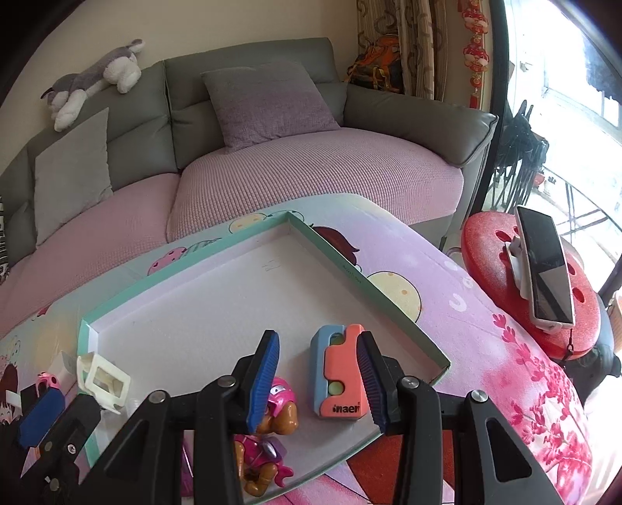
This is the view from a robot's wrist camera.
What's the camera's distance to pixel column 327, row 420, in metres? about 0.14 m
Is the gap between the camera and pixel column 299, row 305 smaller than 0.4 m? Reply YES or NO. YES
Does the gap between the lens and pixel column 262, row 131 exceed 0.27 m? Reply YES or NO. YES
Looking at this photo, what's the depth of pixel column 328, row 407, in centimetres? about 13 cm
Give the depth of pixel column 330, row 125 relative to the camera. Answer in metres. about 0.73 m
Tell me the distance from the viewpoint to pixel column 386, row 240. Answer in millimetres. about 275 mm
